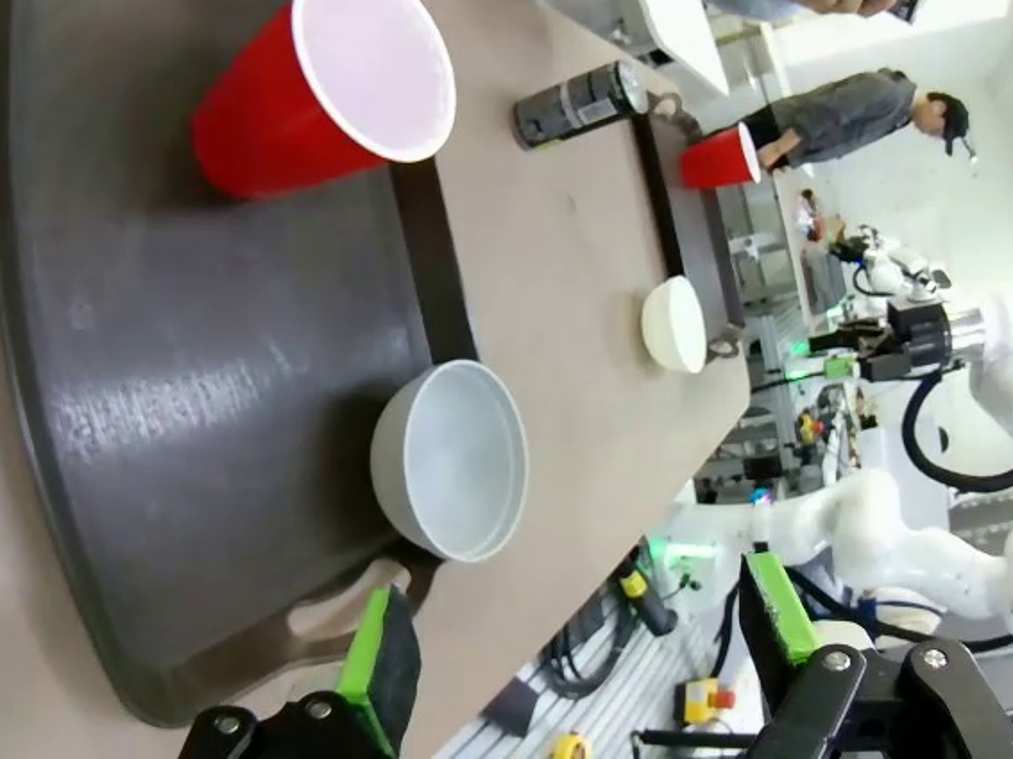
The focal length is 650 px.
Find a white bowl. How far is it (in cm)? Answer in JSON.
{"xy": [448, 446], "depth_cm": 40.1}
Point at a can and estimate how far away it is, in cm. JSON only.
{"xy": [607, 95], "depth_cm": 51.5}
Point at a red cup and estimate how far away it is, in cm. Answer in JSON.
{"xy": [722, 160], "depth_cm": 93.5}
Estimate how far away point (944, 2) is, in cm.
297.4
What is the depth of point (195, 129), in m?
0.281
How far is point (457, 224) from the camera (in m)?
0.481
